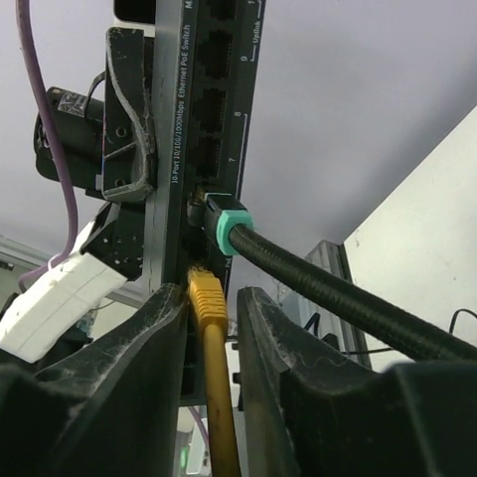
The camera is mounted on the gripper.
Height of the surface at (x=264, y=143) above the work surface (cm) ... 19.7
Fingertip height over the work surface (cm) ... 33.2
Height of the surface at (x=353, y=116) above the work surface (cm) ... 11.0
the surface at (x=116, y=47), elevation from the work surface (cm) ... 40.3
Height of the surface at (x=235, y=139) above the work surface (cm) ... 34.8
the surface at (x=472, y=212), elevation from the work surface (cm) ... 0.0
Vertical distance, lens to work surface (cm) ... 37.7
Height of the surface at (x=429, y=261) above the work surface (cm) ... 0.0
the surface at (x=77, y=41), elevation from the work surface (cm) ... 48.5
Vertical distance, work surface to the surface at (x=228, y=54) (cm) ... 36.0
